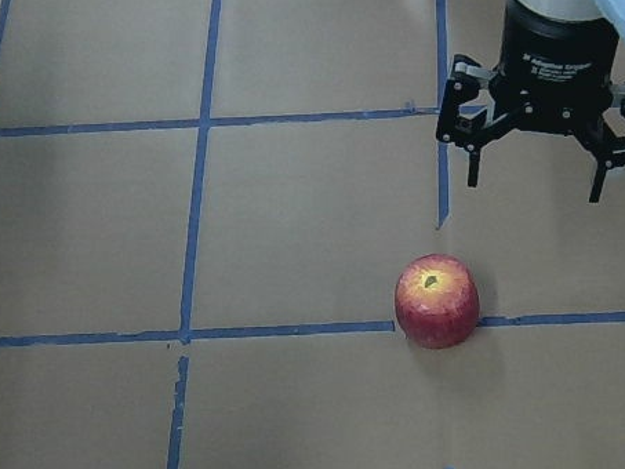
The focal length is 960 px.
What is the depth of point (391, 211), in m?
0.941
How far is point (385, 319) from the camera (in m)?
0.890
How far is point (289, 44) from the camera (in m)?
1.032
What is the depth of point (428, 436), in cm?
84.0
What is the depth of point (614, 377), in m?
0.856
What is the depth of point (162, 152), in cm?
98.4
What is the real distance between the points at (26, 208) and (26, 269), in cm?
6.7
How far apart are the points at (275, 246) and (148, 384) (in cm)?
17.8
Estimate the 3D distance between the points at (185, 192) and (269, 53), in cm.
19.0
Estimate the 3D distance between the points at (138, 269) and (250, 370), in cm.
16.1
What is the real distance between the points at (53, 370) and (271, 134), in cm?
31.7
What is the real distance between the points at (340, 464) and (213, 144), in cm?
37.3
